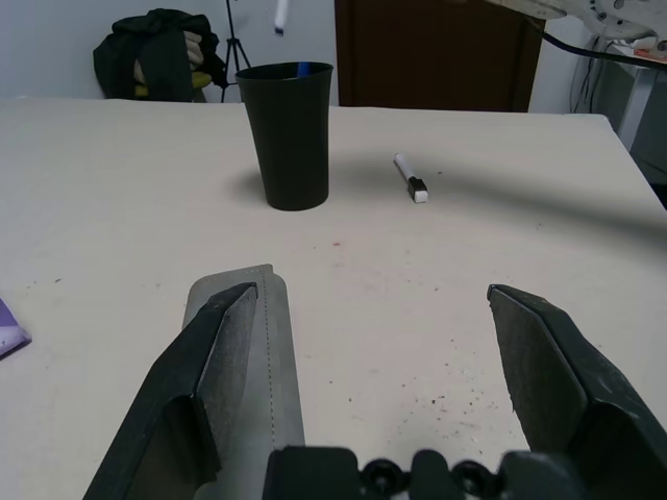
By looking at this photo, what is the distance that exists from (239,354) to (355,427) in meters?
0.104

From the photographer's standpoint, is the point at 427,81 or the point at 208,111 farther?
the point at 427,81

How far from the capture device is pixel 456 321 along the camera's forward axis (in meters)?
0.239

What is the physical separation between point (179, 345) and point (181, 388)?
13 millimetres

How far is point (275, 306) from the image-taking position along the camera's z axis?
0.724ft

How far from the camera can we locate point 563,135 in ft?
1.623

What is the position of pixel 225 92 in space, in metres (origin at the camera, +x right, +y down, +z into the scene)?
(-0.573, -0.860, 2.145)

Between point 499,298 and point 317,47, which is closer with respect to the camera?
point 499,298

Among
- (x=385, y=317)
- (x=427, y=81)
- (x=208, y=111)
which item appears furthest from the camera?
(x=427, y=81)

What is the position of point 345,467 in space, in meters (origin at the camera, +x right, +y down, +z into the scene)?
(0.002, 0.029, 0.056)

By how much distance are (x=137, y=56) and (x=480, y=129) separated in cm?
138.1

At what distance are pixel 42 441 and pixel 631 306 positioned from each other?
1.052 ft

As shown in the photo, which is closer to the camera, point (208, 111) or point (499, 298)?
point (499, 298)

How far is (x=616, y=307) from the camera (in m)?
0.238

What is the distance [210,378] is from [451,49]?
198.3 centimetres

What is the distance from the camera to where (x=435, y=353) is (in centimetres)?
21.9

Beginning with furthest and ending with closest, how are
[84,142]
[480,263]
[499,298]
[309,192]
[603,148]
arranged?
[84,142] → [603,148] → [309,192] → [480,263] → [499,298]

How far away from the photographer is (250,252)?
31.6cm

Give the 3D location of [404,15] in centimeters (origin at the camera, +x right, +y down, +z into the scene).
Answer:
(30.7, -103.7, 174.4)

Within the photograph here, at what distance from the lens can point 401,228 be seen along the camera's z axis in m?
0.333

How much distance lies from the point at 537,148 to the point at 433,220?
0.714 feet

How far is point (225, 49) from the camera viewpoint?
2.083m

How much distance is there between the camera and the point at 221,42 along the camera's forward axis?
207.0 centimetres
